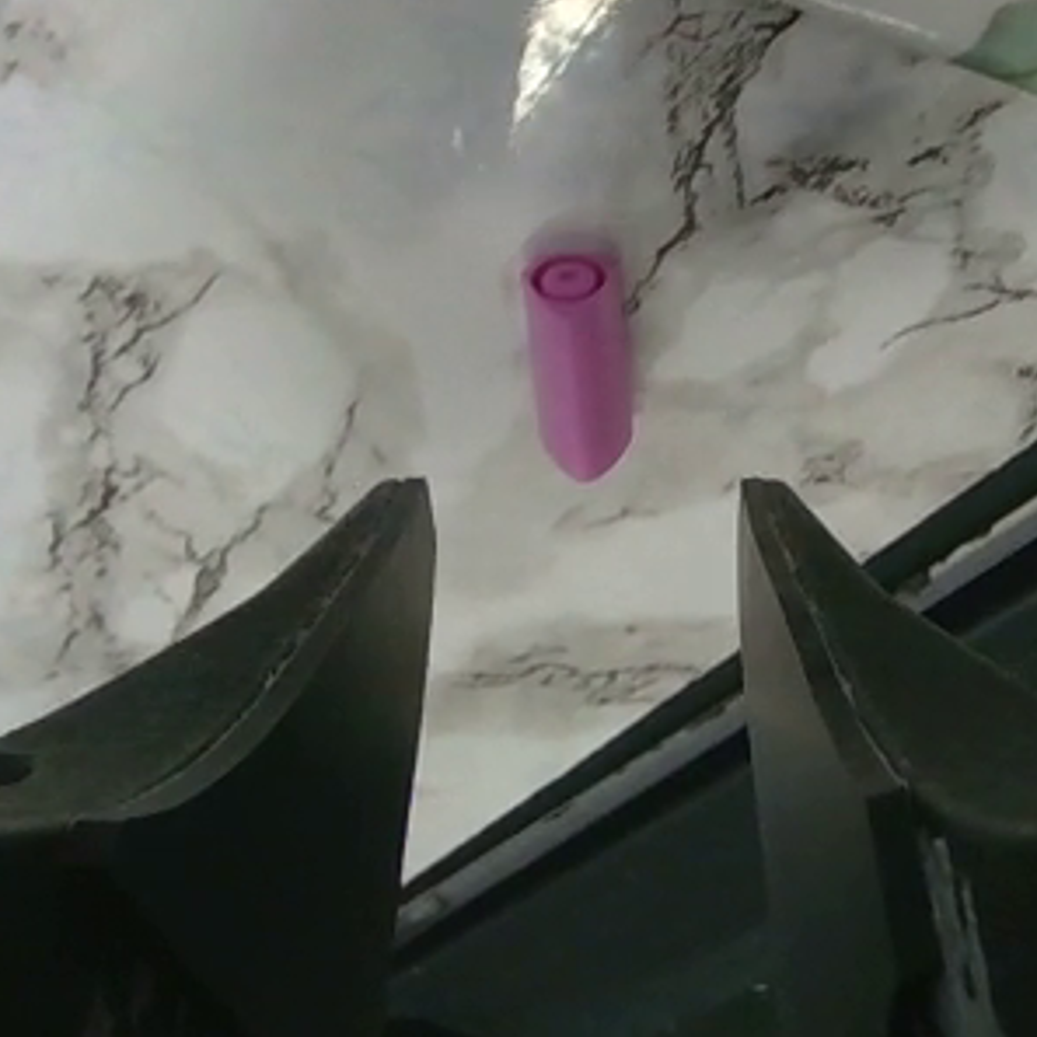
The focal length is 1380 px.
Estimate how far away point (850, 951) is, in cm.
7.4
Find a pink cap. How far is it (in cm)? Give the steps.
Pixel: (574, 281)
Endpoints: (530, 365), (631, 356)
Span in pixels = sqrt((631 - 530)^2 + (365 - 356)^2) = 101 px
True span ≈ 1.3 cm
Distance = focal length * true span / span in pixels = 1380 * 1.3 / 101 = 17.8 cm
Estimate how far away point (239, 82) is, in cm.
15.7
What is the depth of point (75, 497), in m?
0.207
